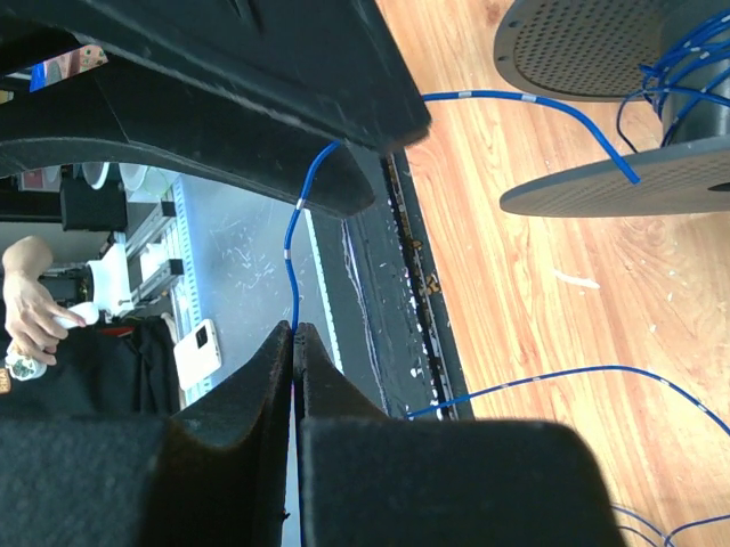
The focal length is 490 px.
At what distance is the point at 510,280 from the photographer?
14.93 inches

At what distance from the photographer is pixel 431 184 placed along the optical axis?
43.1 cm

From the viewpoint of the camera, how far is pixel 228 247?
0.717 meters

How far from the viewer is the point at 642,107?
12.17 inches

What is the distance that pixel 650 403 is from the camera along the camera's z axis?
31.3cm

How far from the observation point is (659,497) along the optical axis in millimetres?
311

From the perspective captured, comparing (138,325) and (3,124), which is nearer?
(3,124)

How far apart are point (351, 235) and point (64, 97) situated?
382 millimetres

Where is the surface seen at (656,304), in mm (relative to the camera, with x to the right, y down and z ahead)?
(173, 19, 309)

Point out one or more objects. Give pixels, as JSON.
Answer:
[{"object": "cable", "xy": [290, 268]}]

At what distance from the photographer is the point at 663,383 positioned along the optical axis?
30.8 centimetres

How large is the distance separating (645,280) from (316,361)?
0.893 feet

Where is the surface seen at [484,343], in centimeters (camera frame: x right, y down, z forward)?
(9.3, 5.5, 39.8)

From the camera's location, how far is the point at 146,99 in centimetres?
13.6

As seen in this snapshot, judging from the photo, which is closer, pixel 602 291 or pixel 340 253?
pixel 602 291

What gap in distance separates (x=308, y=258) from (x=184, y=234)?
15.05 inches

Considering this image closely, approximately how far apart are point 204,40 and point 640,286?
0.306 meters

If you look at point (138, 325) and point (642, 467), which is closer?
point (642, 467)
